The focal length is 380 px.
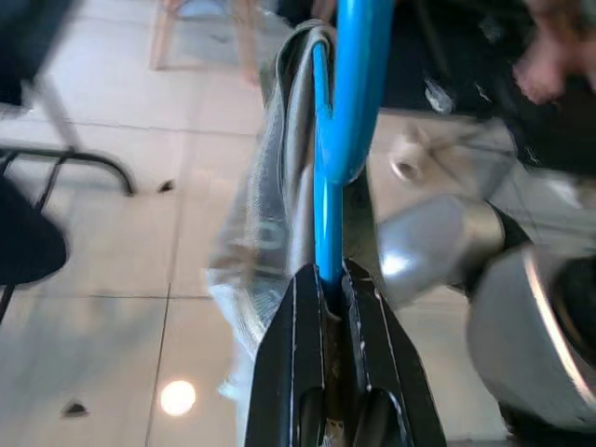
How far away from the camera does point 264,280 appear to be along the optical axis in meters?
0.128

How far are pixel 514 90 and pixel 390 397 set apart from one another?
3.458 ft

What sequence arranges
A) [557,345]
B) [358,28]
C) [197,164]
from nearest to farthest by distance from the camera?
[358,28] < [557,345] < [197,164]

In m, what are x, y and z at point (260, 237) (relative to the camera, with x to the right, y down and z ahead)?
(-0.014, 0.008, 0.139)

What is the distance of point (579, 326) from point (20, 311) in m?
1.027

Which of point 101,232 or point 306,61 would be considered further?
point 101,232

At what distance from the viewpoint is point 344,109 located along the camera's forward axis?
0.068m

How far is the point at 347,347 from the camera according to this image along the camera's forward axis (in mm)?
75

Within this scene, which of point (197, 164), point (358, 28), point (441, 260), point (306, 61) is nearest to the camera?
point (358, 28)

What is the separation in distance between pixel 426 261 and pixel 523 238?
0.313 feet

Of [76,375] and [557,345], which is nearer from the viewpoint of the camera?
[557,345]

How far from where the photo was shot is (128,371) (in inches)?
32.34

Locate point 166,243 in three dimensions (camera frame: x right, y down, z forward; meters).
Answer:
(-0.341, 0.070, 0.975)

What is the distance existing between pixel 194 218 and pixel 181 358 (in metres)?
0.367

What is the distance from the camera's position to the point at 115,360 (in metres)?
0.829

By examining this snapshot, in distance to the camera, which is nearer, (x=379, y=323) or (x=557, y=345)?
(x=379, y=323)

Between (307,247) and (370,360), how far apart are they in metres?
0.056

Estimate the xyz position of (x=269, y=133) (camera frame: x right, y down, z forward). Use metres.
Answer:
(-0.012, -0.034, 0.155)

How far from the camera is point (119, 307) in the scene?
880 millimetres

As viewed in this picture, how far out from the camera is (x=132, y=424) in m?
0.778

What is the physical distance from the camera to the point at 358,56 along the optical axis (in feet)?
0.204

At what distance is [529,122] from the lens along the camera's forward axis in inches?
34.36
